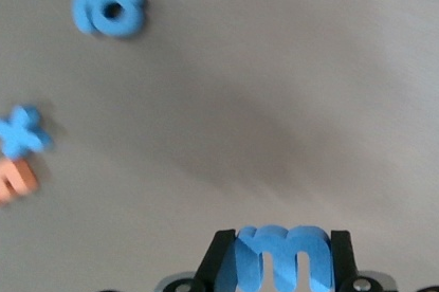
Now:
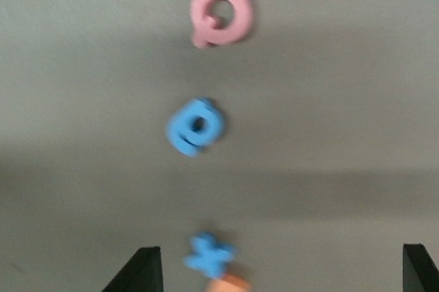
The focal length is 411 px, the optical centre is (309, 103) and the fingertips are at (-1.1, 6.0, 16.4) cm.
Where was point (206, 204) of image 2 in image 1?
[59, 86]
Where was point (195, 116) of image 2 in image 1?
[115, 2]
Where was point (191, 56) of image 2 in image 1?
out of view
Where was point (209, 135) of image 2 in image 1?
[116, 28]
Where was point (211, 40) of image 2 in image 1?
out of view
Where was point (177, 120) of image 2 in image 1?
out of view
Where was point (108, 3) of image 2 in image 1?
out of view
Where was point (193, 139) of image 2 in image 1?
[96, 19]
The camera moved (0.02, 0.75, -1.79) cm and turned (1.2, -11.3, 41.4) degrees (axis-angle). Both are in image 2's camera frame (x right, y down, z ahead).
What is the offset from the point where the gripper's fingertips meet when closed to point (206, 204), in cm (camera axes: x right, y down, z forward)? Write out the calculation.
Same point in image 1: (59, 86)
Lens distortion: small
Without the rotation = (59, 86) rotated by (-1.2, 11.3, -41.4) degrees = (201, 224)
Parallax in y = 224 - 204 = 20 px
Pixels from centre = 224 - 103 = 121 px
Depth = (focal length × move down - pixels from centre × move ahead) / parallax = (411 × 0.75 - 121 × (-1.79)) / 20 = (308.25 - (-216.59)) / 20 = 524.84 / 20 = 26.2 cm
Right of the camera = (x - centre x) × depth / focal length = (206 - 309) × 26.2 / 411 = -6.6 cm
Down from the camera = (y - centre y) × depth / focal length = (204 - 103) × 26.2 / 411 = 6.4 cm
Offset = (right, down, depth) - fingertips = (-6.6, 6.4, 26.2) - (-1.1, 6.0, 16.4) = (-5.5, 0.4, 9.8) cm
Would the fingertips close on that exact spot? no
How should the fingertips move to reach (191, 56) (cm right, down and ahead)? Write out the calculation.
Same point in image 1: out of view, so can't triangulate
Depth by eye ≈ 23.7 cm
Right of the camera = (x - centre x) × depth / focal length = (191 - 309) × 23.7 / 411 = -6.8 cm
Down from the camera = (y - centre y) × depth / focal length = (56 - 103) × 23.7 / 411 = -2.7 cm
Offset = (right, down, depth) - fingertips = (-6.8, -2.7, 23.7) - (-1.1, 6.0, 16.4) = (-5.7, -8.7, 7.3) cm
Would the fingertips close on that exact spot? no
